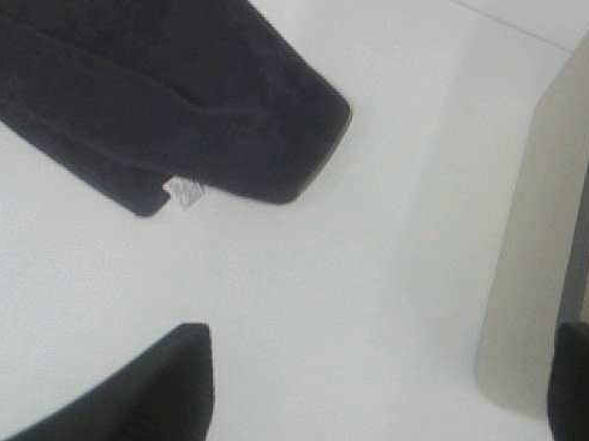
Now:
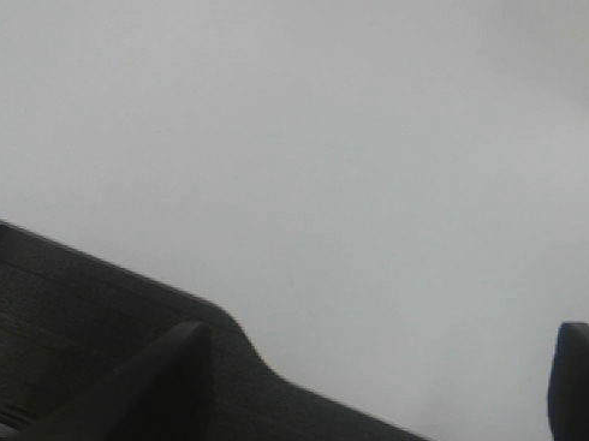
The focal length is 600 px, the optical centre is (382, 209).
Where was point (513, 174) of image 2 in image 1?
out of view
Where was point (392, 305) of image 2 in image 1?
out of view
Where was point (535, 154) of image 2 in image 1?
[416, 421]
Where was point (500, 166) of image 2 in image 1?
[386, 433]
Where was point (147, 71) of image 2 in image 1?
[85, 342]
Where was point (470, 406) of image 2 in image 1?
out of view
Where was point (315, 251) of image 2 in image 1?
out of view
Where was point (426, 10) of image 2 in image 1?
[336, 276]
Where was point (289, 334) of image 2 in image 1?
out of view
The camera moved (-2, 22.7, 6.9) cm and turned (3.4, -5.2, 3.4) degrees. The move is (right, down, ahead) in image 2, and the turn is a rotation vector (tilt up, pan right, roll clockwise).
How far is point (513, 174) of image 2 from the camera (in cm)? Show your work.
Match in image 1: out of view, so can't triangulate
Estimated depth ≈ 38.5 cm
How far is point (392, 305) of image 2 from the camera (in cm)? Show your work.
Match in image 1: out of view, so can't triangulate
Estimated depth ≈ 34.8 cm
